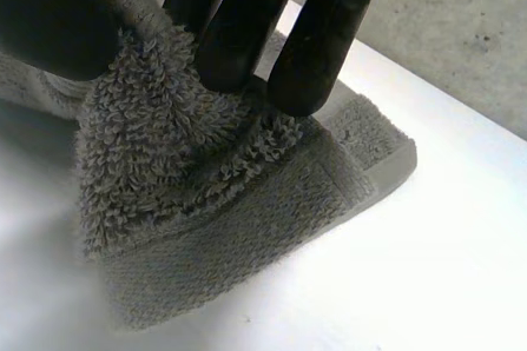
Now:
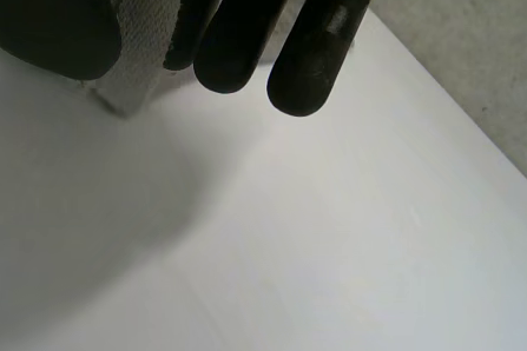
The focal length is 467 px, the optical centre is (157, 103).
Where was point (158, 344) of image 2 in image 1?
out of view
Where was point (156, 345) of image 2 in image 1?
out of view
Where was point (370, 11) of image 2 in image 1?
[451, 97]
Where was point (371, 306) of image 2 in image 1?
out of view
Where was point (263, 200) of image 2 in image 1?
out of view
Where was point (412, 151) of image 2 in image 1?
out of view
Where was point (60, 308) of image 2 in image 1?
out of view
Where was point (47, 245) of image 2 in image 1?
out of view
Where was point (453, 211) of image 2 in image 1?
out of view
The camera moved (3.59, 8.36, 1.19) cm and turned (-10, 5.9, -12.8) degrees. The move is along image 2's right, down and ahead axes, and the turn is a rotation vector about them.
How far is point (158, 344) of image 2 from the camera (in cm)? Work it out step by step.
In image 1: out of view, so can't triangulate
Depth ~ 12.6 cm
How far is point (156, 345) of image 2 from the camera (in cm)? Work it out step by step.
In image 1: out of view, so can't triangulate
Depth ~ 12.6 cm
